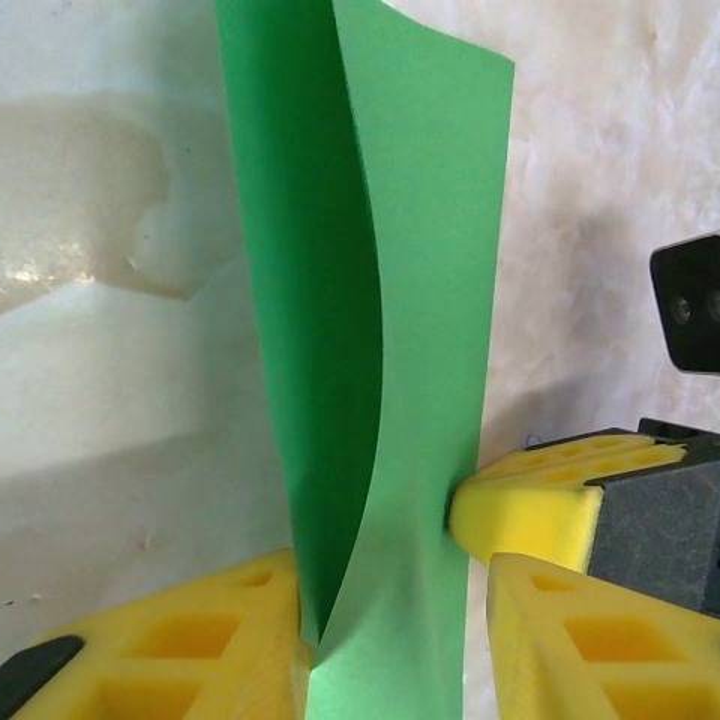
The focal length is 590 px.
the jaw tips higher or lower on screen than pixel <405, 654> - Higher.
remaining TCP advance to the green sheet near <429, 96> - 66 mm.
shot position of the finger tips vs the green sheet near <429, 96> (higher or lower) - Lower.
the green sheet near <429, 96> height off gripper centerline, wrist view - 68 mm up.
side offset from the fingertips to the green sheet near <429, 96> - 5 mm to the right.
